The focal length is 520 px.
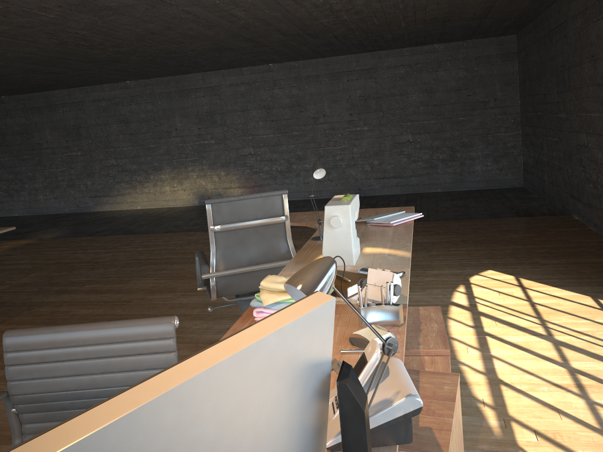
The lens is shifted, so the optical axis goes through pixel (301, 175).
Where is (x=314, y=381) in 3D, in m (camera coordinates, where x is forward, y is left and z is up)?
(0.69, -0.02, -0.27)

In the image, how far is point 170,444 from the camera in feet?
1.63

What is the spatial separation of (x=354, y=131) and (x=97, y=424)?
30.3 feet

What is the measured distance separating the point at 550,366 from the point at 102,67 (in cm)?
756

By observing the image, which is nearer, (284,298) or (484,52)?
(284,298)

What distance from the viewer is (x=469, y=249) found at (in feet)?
16.5

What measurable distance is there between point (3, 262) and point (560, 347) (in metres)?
6.20

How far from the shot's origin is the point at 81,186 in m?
11.0

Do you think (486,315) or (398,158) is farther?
(398,158)

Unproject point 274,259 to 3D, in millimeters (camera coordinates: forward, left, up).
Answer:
(2786, 147, -449)

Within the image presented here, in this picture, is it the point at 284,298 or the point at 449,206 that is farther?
the point at 449,206

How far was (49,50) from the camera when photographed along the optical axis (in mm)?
6290

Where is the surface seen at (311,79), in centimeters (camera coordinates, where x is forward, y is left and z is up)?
(961, -18, 178)

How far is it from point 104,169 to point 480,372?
378 inches

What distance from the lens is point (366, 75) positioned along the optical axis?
938 cm

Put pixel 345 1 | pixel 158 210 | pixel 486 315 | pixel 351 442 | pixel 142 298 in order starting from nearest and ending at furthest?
pixel 351 442
pixel 486 315
pixel 142 298
pixel 345 1
pixel 158 210

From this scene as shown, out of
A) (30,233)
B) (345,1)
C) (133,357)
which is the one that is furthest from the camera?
(30,233)

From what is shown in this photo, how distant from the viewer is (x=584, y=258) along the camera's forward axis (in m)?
4.43

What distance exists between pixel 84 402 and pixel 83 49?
229 inches

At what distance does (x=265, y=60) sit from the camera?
29.9ft

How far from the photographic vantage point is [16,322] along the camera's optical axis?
4.11 m

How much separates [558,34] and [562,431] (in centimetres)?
524

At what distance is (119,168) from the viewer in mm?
10712
